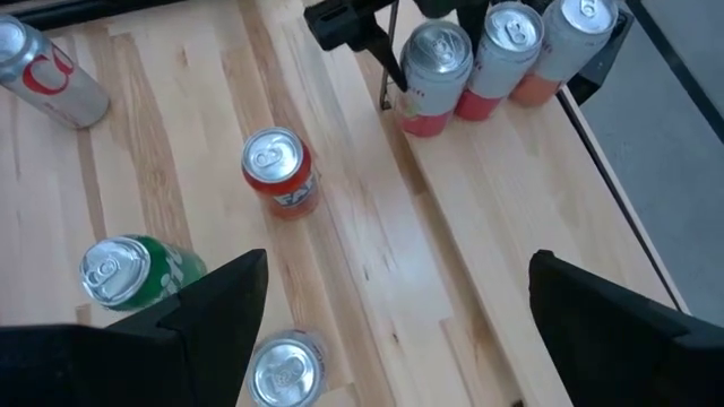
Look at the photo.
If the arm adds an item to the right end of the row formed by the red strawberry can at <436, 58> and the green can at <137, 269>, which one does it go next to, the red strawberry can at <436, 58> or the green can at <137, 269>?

the red strawberry can

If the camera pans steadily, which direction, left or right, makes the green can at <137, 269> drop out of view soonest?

right

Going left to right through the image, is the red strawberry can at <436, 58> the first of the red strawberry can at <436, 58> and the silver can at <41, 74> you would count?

no

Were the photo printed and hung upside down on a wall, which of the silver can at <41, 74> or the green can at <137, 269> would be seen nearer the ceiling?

the green can

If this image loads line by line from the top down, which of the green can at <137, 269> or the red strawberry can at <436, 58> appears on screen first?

the red strawberry can

